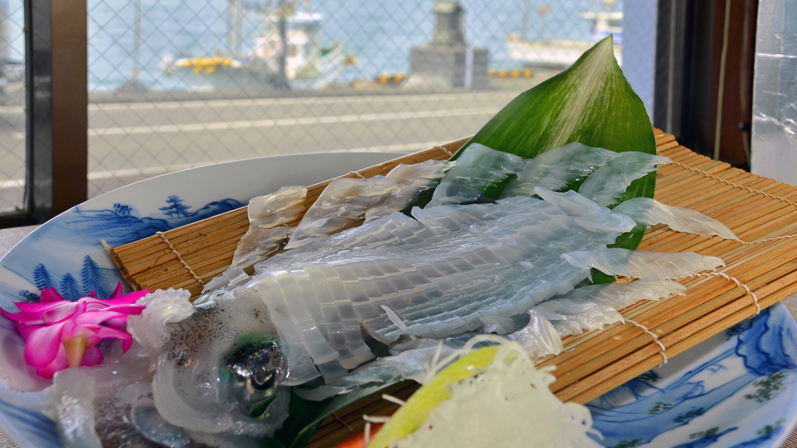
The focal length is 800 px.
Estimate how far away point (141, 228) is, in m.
0.41
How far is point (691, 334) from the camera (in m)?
0.30
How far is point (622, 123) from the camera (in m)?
0.41
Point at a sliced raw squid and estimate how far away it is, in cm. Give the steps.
Location: (643, 262)
Edge pixels: (561, 255), (722, 266)
Apparent size = √((722 - 561)² + (266 - 255)²) = 161 px
Actual size ≈ 7.0 cm
Depth = focal length · actual size / apparent size = 800 · 7.0 / 161 = 34.8 cm
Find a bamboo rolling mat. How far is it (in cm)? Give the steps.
Location: (220, 237)
Edge pixels: (123, 276), (466, 138)
Apparent size = √((466 - 123)² + (276 - 138)²) = 370 px
Actual size ≈ 18.1 cm
Depth = focal length · actual size / apparent size = 800 · 18.1 / 370 = 39.1 cm
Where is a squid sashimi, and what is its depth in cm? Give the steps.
Location: (395, 285)
Edge pixels: (76, 379), (657, 207)
Apparent size = √((657 - 76)² + (379 - 207)²) = 606 px
Actual size ≈ 24.4 cm
Depth = focal length · actual size / apparent size = 800 · 24.4 / 606 = 32.2 cm
